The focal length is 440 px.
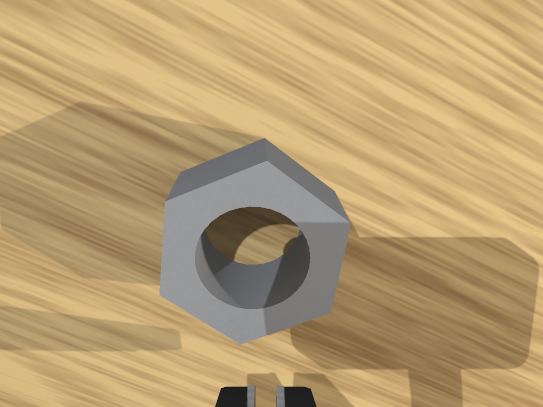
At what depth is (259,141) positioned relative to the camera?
0.342ft

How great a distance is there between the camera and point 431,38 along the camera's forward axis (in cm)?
9.9

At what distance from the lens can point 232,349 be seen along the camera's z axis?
128 mm

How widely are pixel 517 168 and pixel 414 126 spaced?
29mm

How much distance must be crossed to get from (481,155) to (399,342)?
57 mm

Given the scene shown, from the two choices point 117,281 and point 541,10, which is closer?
point 541,10

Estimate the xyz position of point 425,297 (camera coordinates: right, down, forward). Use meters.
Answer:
(0.043, 0.026, 0.124)

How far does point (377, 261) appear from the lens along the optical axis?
0.392 ft

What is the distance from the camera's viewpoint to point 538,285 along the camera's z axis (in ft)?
0.407

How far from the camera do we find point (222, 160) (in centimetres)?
10.2

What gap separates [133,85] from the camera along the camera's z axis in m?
0.101

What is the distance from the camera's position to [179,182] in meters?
0.099

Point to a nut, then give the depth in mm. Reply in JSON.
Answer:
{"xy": [251, 287], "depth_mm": 108}

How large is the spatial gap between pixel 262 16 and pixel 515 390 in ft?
0.430

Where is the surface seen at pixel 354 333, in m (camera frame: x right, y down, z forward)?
(0.024, 0.037, 0.128)

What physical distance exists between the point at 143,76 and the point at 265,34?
2.9cm
